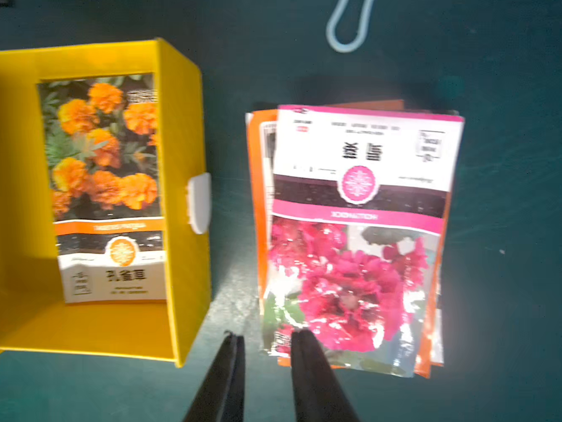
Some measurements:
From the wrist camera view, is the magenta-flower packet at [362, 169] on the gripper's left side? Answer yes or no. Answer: No.
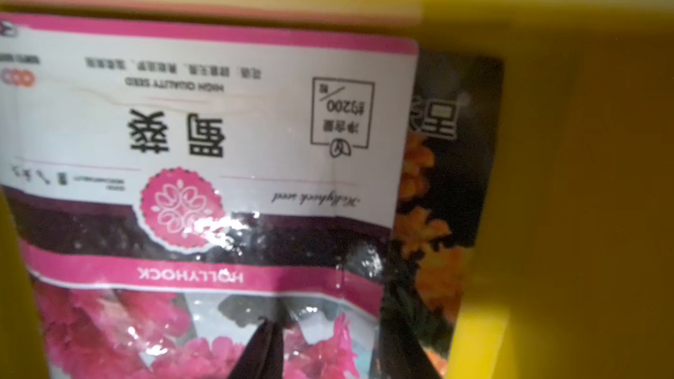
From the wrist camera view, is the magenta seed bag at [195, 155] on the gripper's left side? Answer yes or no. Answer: Yes.
